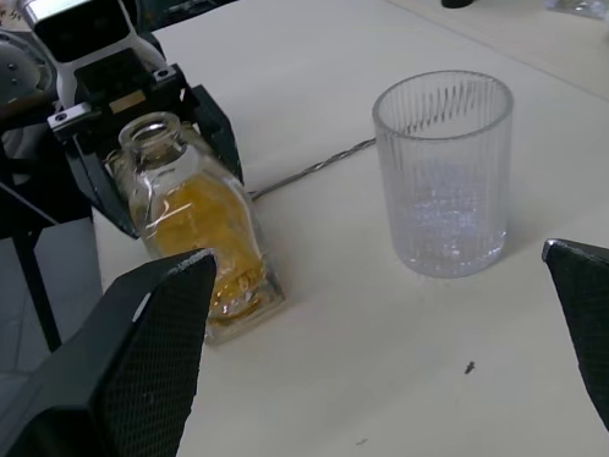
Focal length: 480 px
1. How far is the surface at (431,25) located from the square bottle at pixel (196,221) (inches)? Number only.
16.0
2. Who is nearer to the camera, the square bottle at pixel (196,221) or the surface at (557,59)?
square bottle at pixel (196,221)
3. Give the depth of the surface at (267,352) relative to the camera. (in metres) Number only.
0.258
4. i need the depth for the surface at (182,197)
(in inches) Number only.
8.8
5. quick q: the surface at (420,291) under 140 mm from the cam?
No
